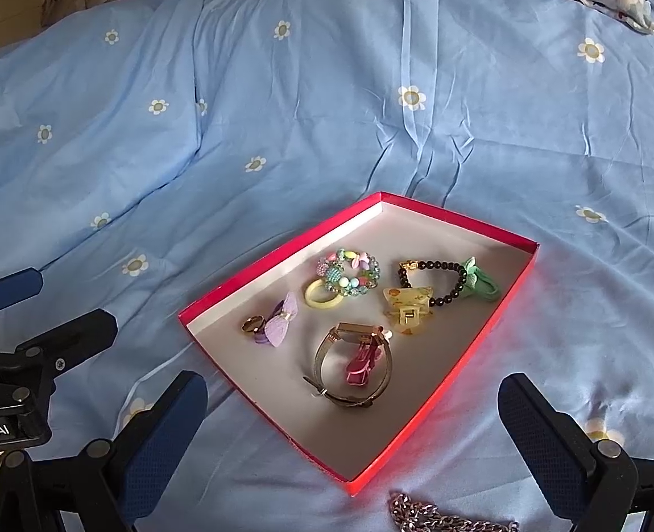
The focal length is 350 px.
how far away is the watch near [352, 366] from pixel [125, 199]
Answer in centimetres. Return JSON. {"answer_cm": 64.0}
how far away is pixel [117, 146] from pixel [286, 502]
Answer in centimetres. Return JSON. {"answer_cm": 77.3}
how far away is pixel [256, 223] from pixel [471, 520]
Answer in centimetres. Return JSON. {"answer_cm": 43.4}
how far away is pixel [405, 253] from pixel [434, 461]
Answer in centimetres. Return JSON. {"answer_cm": 22.1}
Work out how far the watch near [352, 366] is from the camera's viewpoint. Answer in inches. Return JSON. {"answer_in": 9.5}
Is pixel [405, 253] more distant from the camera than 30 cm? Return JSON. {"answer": true}
